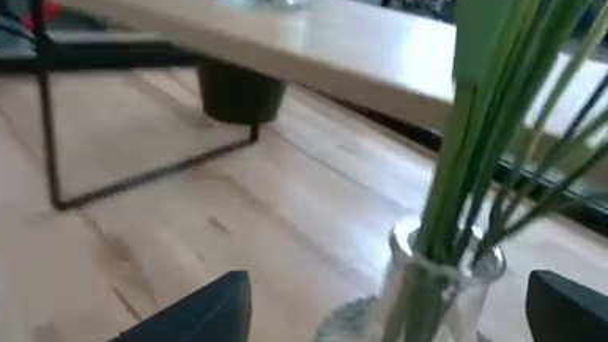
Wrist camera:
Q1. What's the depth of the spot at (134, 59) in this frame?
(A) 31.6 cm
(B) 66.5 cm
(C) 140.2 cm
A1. B

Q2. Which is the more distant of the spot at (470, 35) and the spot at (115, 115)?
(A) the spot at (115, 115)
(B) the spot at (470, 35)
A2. A

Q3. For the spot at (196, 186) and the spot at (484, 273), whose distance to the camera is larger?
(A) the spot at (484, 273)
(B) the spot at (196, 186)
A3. B

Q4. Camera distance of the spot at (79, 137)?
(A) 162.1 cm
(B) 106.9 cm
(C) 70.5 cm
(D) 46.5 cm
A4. D

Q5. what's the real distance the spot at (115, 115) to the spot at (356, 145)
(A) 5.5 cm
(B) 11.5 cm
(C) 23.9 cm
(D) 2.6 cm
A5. C

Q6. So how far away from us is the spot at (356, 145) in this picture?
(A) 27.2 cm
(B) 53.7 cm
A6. B

